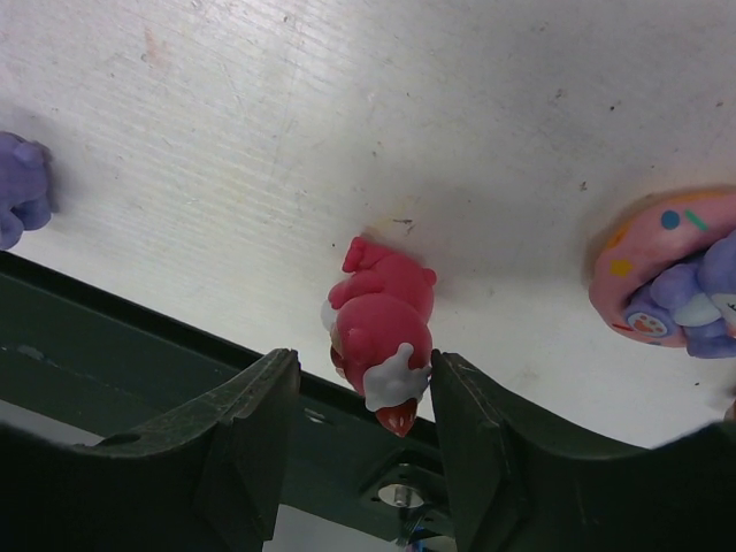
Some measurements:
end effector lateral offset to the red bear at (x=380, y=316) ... 0.007 meters right
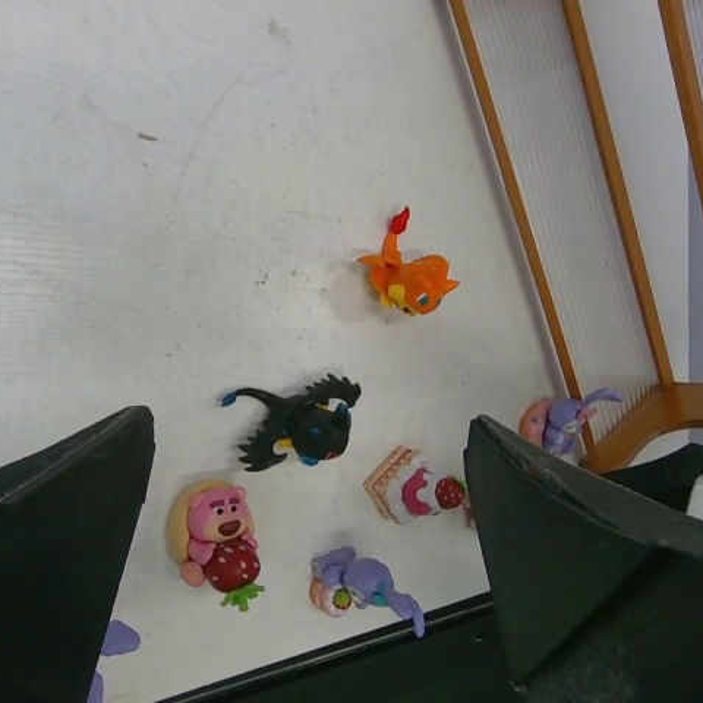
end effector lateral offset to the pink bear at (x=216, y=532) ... 0.060 meters left
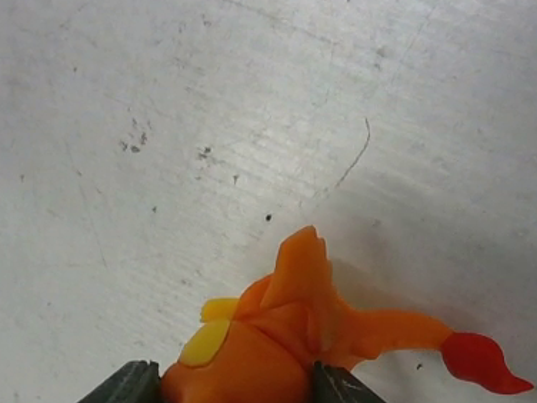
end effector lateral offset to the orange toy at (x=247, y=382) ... 0.005 meters right
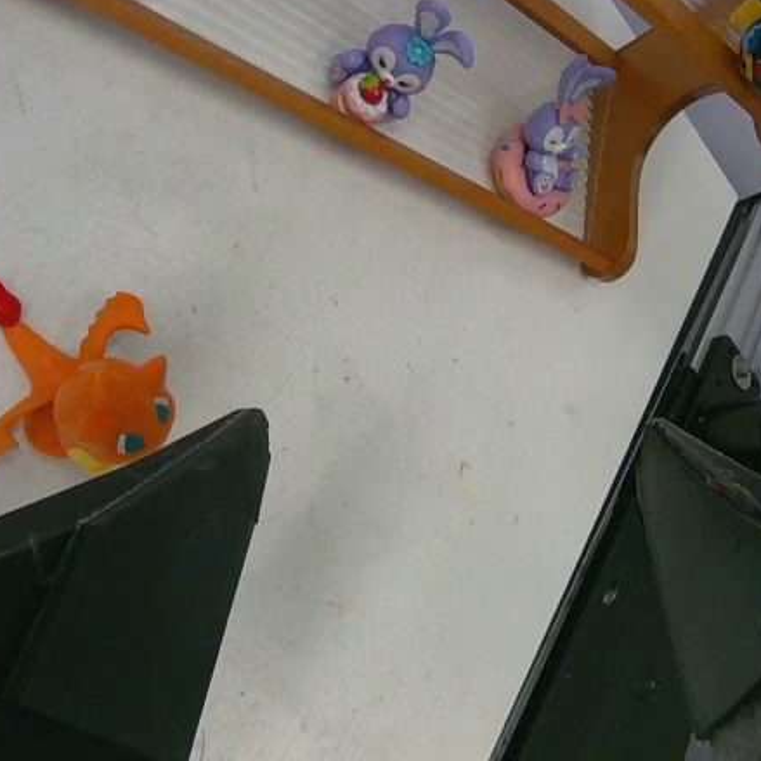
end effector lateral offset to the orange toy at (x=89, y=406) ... 0.123 meters left
